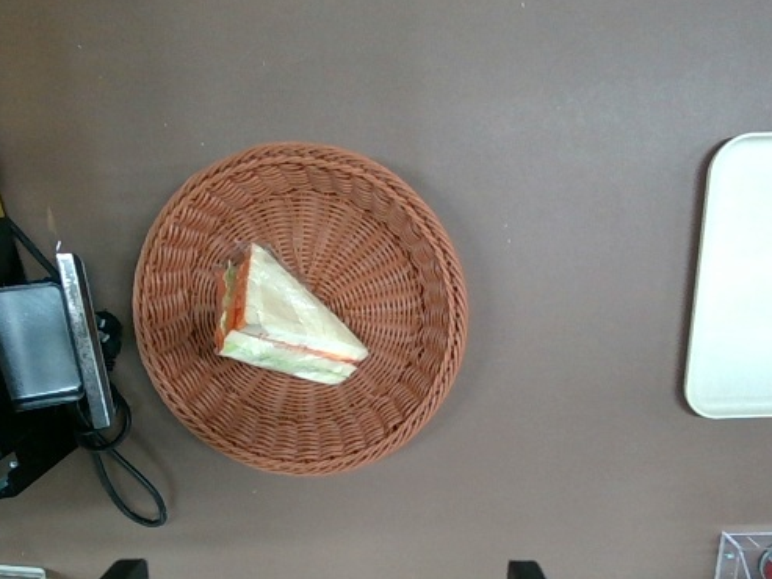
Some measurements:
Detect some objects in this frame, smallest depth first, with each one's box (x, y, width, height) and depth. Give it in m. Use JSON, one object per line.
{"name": "sandwich", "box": [216, 244, 152, 141], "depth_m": 0.468}
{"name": "wicker basket", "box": [133, 142, 334, 334], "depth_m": 0.547}

